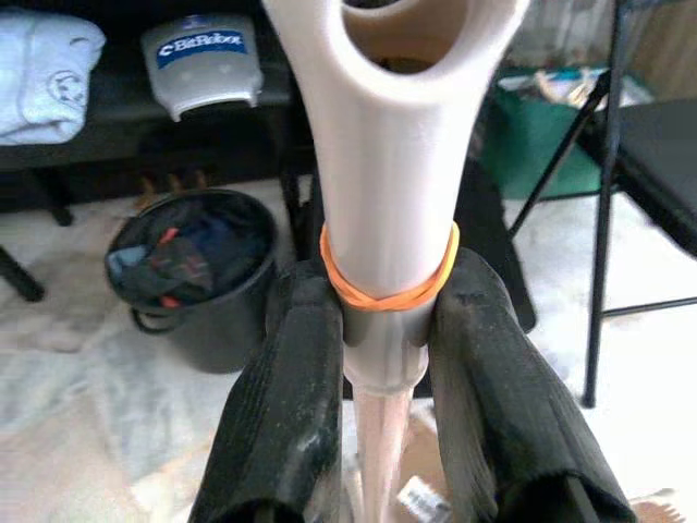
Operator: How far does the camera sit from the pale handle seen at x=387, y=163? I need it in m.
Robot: Roughly 0.060 m from the viewpoint.
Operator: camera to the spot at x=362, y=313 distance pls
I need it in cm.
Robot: Roughly 8.1 cm.
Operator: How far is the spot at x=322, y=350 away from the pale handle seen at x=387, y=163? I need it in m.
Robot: approx 0.029 m
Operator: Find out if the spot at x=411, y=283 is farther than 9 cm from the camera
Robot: nope
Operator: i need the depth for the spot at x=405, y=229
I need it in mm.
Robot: Close to 66 mm.
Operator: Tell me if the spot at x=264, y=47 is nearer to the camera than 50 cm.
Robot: nope
